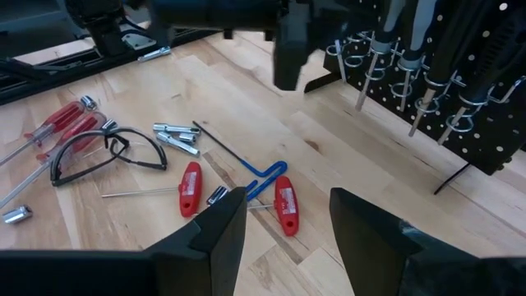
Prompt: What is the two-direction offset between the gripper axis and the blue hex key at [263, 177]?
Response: Left 1.2 centimeters / down 10.1 centimeters

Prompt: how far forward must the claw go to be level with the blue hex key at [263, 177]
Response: Around 21.7 centimeters

